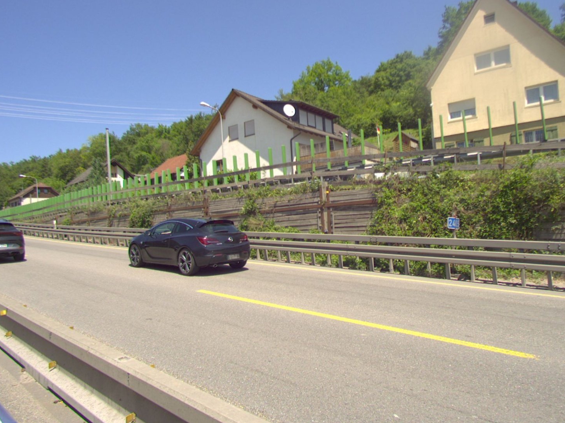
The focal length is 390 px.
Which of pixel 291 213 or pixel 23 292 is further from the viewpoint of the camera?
pixel 291 213

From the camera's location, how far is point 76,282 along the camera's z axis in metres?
9.45

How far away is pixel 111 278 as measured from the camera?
31.8ft

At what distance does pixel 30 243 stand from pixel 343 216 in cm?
991

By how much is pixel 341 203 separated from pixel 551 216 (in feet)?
18.3

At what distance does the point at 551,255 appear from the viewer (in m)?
7.26

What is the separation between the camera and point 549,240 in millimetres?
8616

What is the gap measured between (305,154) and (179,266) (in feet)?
69.9

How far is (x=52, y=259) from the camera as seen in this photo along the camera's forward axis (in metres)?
15.0

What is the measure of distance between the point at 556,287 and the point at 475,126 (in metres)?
19.2

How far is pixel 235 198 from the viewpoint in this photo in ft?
51.4

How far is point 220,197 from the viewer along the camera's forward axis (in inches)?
647

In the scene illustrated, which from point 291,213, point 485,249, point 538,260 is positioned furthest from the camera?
point 291,213

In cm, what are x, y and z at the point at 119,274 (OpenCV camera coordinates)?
(-445, 168, 1079)

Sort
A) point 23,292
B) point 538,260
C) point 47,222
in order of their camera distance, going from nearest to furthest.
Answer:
point 538,260, point 23,292, point 47,222

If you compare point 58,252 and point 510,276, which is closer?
point 510,276

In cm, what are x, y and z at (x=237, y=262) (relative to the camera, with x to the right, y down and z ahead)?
(-97, 109, 856)

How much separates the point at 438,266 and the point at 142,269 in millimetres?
8218

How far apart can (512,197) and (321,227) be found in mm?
5576

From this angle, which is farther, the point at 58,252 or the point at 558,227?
the point at 58,252

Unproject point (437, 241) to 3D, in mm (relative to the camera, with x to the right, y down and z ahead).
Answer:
(3632, 680, 8921)

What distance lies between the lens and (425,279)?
8802 millimetres

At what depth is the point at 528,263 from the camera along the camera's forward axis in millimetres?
7525
